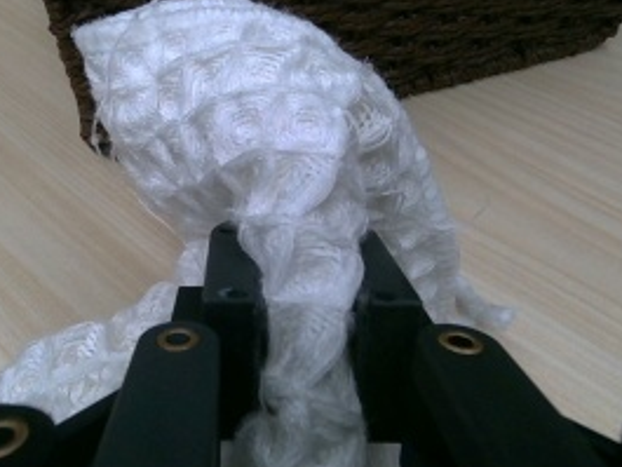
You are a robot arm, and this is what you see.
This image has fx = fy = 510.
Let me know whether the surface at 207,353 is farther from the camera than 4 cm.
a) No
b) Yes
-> b)
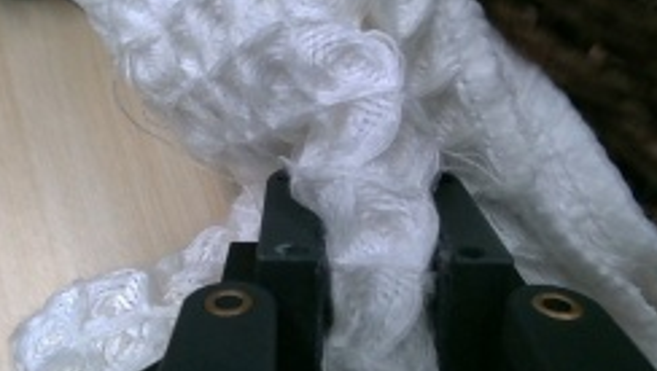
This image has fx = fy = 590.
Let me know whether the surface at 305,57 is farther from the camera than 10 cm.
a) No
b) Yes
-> a)
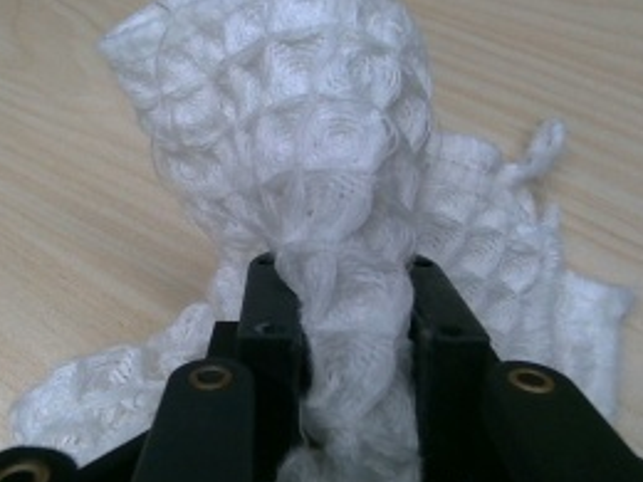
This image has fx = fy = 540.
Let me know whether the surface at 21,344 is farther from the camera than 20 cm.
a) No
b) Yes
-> a)
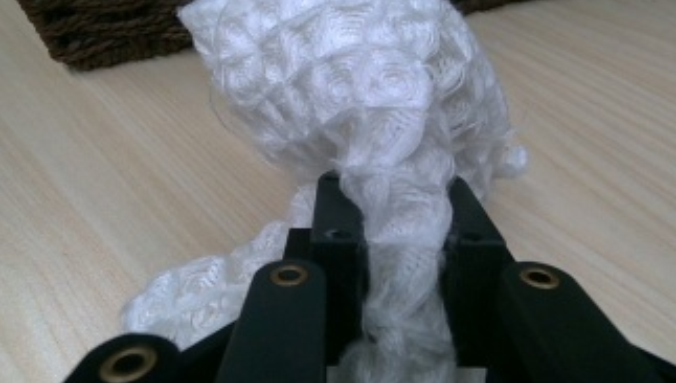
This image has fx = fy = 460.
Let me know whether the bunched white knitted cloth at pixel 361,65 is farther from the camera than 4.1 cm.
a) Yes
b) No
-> a)
